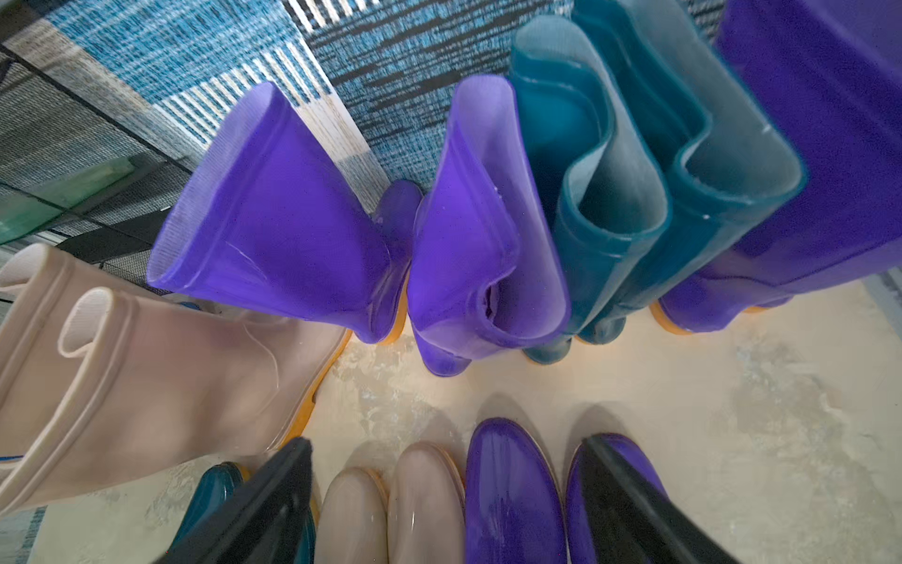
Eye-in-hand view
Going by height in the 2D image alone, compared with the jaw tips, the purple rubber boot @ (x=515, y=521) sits lower.
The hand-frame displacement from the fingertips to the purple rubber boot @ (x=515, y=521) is 61 mm right, 219 mm down and 101 mm forward.
